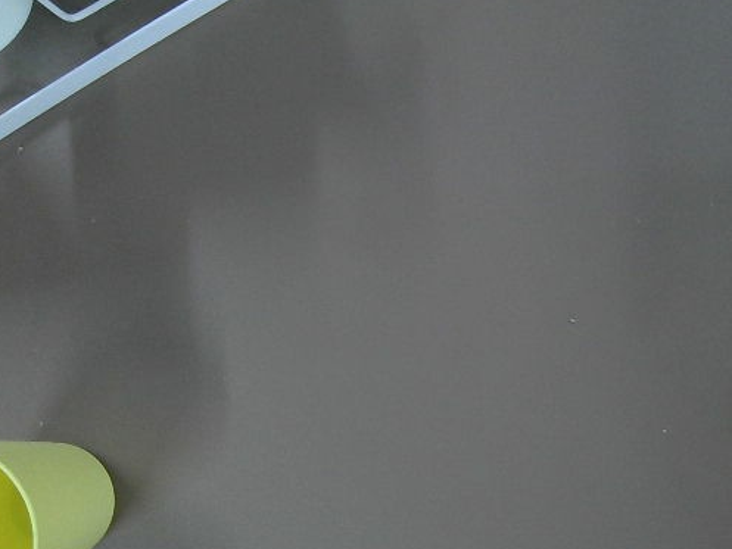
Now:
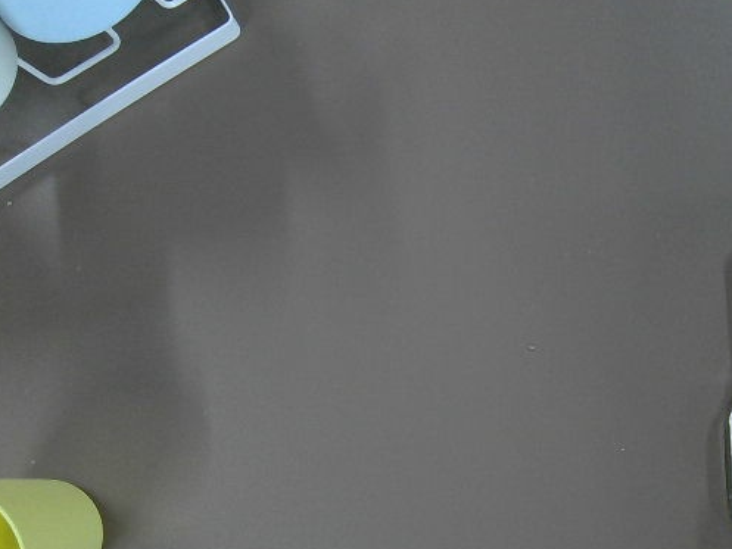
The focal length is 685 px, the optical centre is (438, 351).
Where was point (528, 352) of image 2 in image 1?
[568, 325]
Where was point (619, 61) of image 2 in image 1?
[677, 15]
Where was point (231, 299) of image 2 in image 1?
[255, 259]
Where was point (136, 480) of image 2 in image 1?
[150, 446]
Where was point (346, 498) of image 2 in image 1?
[371, 472]
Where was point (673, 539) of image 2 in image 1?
[714, 526]
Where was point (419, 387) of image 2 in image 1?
[451, 359]
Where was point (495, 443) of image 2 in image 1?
[530, 420]
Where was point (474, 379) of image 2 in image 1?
[510, 351]
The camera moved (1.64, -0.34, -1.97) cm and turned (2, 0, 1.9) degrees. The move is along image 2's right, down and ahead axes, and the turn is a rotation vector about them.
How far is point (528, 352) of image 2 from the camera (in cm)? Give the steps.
Same point in image 1: (568, 325)
Lens distortion: small
Without the rotation = (568, 325) rotated by (-2, 0, -1.9) degrees = (567, 345)
Shift in x = 567 - 528 = 39 px
Pixels from centre = 567 - 438 = 129 px
Depth = (focal length × move right - pixels from centre × move ahead) / shift = (685 × 1.64 - 129 × (-1.97)) / 39 = (1123.4 - (-254.13)) / 39 = 1377.53 / 39 = 35.3 cm
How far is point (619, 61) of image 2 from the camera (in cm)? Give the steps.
Same point in image 1: (677, 15)
Lens distortion: small
Without the rotation = (677, 15) rotated by (-2, 0, -1.9) degrees = (662, 37)
Shift in x = 662 - 619 = 43 px
Pixels from centre = 662 - 438 = 224 px
Depth = (focal length × move right - pixels from centre × move ahead) / shift = (685 × 1.64 - 224 × (-1.97)) / 43 = (1123.4 - (-441.28)) / 43 = 1564.68 / 43 = 36.4 cm
